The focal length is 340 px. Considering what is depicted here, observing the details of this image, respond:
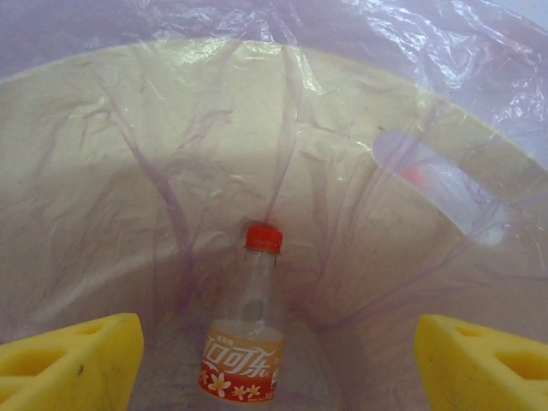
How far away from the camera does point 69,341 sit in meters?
0.075

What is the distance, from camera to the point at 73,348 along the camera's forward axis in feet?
0.236

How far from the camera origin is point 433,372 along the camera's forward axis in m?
0.075

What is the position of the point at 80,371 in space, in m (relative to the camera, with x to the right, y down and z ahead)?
(-0.040, 0.034, 0.068)

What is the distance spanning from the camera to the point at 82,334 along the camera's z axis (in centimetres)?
7.9

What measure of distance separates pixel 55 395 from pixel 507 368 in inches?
3.18

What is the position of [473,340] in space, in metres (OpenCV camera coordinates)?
(0.040, 0.027, 0.067)

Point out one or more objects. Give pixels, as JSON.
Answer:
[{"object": "red-capped bottle", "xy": [247, 342]}]

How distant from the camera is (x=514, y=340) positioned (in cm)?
6.9

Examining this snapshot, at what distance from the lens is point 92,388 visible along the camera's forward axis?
71 millimetres

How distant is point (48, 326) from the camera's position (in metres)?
0.169

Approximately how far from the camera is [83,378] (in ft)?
0.225
